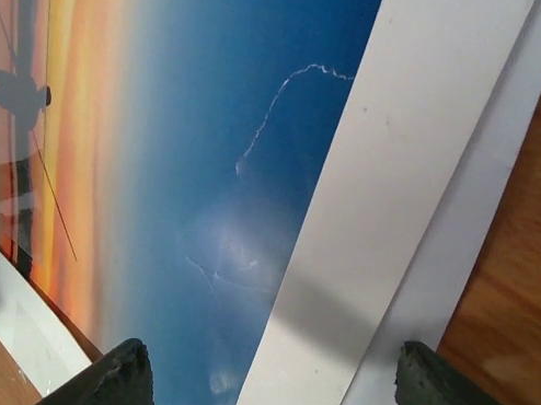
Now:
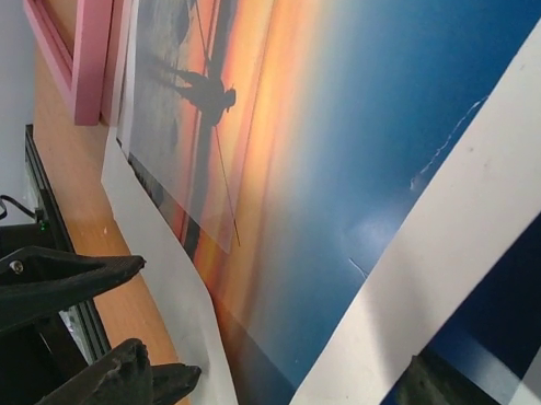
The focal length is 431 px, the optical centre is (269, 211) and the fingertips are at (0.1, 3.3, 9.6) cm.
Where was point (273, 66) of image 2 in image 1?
[85, 57]
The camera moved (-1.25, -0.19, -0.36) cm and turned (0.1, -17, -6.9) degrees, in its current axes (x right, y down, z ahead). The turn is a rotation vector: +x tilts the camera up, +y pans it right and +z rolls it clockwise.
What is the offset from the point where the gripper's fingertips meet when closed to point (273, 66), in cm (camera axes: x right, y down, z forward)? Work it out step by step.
Match in image 1: (85, 57)
Lens distortion: small
Corrected for the turn = (85, 57) rotated by (-0.1, 17, 6.9) degrees = (240, 56)
Disparity in x = 240 - 273 = -33 px
Pixels from centre = 240 - 269 = -29 px
Depth = (focal length * move right - pixels from centre * move ahead) / disparity = (431 * (-1.25) - (-29) * (-0.36)) / (-33) = (-538.75 - 10.44) / (-33) = -549.19 / (-33) = 16.6 cm
Right of the camera = (x - centre x) * depth / focal length = (273 - 269) * 16.6 / 431 = 0.2 cm
Down from the camera = (y - centre y) * depth / focal length = (66 - 211) * 16.6 / 431 = -5.6 cm
From the fingertips = (right, down, depth) - fingertips = (0.2, -5.6, 16.6) - (0.1, 3.3, 9.6) = (0.1, -8.9, 7.0) cm
Between the fingers? no
